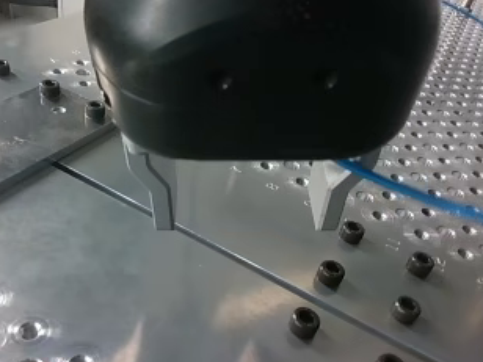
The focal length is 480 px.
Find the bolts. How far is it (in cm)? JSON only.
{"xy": [331, 271], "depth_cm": 19.1}
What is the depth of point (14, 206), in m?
0.191
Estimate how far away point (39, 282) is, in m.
0.164
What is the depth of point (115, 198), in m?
0.207
